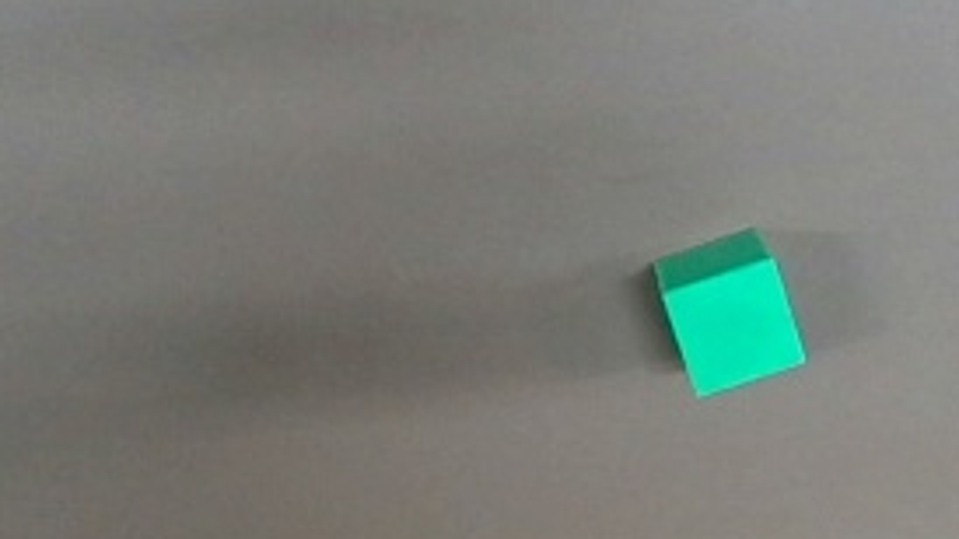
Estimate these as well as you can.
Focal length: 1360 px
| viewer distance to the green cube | 16 inches |
